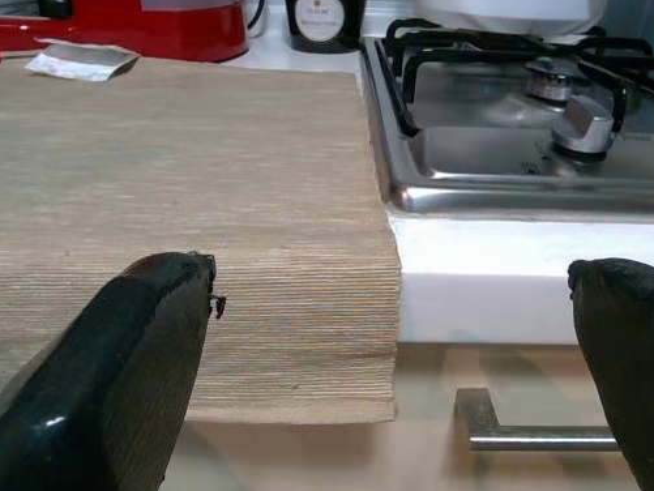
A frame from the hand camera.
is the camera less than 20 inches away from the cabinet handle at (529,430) yes
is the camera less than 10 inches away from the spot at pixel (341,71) no
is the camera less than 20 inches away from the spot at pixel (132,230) yes
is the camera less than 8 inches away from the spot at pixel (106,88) no
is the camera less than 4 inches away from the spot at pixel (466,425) no
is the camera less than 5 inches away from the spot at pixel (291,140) no
